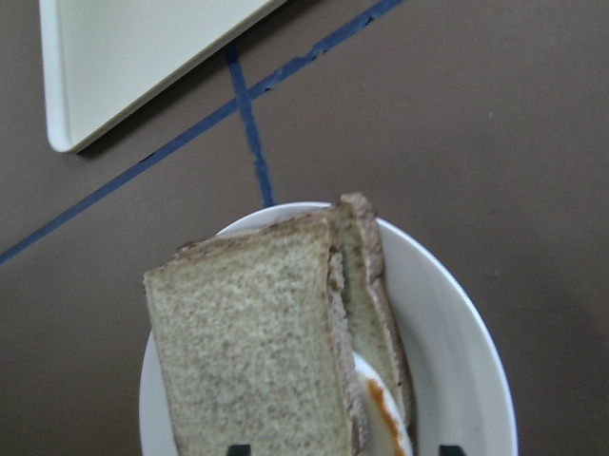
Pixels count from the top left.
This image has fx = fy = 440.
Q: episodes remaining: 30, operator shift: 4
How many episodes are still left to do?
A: There are 30 episodes left to do.
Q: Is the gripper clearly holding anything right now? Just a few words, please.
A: Nothing clearly held
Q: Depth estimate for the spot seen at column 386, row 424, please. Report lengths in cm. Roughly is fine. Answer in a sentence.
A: It's 18 centimetres away.
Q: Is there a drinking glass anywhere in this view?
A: No, there is no drinking glass in view.
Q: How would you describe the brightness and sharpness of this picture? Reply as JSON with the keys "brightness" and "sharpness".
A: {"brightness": "dim", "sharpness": "slightly soft"}
